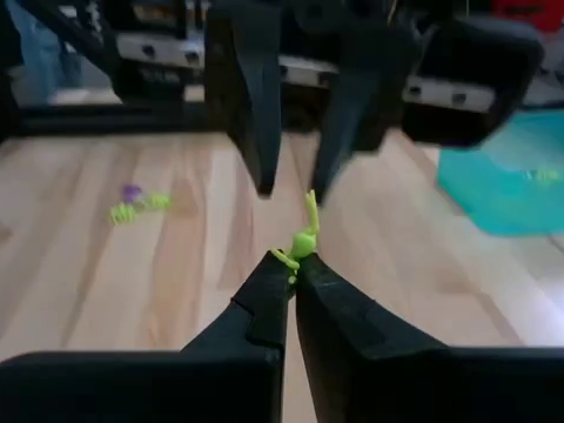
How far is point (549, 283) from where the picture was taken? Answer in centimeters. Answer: roughly 31cm
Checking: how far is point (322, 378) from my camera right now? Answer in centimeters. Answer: roughly 8cm
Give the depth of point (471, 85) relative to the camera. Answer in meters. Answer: roughly 0.17m
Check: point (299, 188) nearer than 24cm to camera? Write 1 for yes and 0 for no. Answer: 0
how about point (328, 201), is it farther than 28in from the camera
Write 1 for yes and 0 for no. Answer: 0
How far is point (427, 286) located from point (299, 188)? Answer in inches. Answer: roughly 6in
